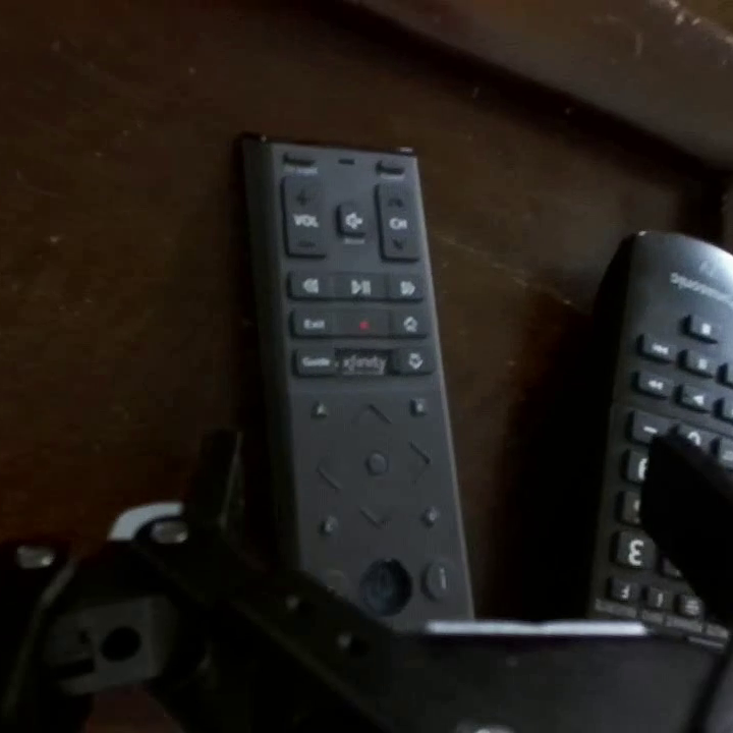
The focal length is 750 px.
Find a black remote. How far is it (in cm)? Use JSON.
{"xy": [359, 436], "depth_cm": 17.1}
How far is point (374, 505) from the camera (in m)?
0.169
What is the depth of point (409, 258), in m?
0.184
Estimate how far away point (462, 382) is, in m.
0.207
